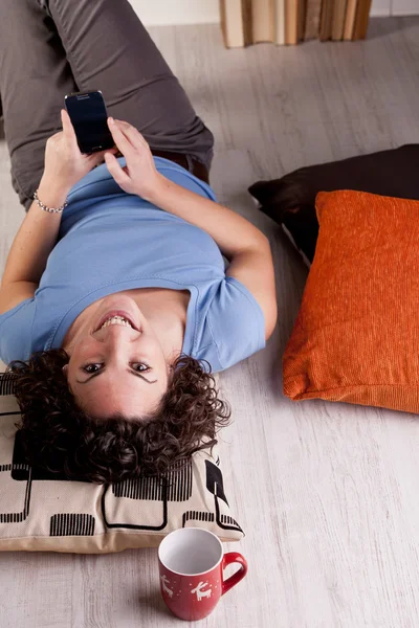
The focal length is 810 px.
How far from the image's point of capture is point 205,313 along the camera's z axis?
162 cm

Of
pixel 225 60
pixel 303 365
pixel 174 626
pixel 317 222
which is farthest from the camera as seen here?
pixel 225 60

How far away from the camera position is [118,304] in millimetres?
1459

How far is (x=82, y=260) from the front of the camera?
167cm

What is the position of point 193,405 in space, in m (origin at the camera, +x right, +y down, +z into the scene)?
(-0.03, 0.17, 1.48)

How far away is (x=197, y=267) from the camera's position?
1.69 m

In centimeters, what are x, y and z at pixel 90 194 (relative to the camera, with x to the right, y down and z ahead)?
(-27, -28, 186)

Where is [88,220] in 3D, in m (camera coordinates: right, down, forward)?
(-0.27, -0.21, 1.80)

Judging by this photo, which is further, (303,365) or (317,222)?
(317,222)

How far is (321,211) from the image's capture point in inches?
75.6

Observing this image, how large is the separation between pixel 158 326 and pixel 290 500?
423mm

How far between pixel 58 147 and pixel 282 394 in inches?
28.3

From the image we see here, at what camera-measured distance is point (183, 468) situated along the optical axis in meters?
1.47

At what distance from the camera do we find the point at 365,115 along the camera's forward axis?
8.58ft

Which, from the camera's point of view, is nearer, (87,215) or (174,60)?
(87,215)

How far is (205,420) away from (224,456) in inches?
6.1

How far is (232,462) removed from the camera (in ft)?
5.36

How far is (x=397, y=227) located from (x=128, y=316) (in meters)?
0.69

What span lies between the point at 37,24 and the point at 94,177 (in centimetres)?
49

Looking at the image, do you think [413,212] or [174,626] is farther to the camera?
[413,212]

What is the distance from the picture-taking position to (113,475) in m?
1.43

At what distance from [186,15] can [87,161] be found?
157cm

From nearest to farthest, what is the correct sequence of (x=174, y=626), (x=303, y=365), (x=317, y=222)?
(x=174, y=626) → (x=303, y=365) → (x=317, y=222)
